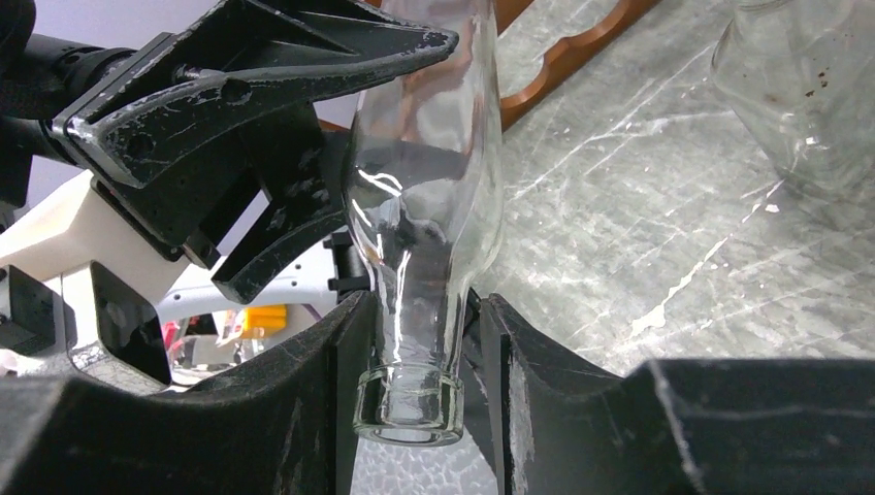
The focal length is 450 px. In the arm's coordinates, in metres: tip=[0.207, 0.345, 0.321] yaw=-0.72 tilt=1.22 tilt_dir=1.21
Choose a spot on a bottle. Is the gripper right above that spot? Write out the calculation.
Bottle: at (423, 172)
Where the gripper would land: (702, 323)
Offset right in the image: about 0.011 m, ignoring height (the point only appears left of the landing spot because of the viewpoint)
Offset up in the image: about 0.039 m
Image right, in the arm's axes = (cos(yaw), sin(yaw)) = (cos(-0.72), sin(-0.72)) = (0.752, -0.659)
Image up, in the arm's axes = (-sin(yaw), cos(yaw)) = (0.659, 0.752)
Move = offset right * image right + offset up * image up = 0.011 * (0.752, -0.659) + 0.039 * (0.659, 0.752) = (0.034, 0.022) m
New position = tip + move = (0.207, 0.345) + (0.034, 0.022) = (0.241, 0.367) m
Length of the move = sqrt(0.034^2 + 0.022^2) = 0.040 m
Lined up (within 0.02 m)? 0.040 >= 0.02, so no
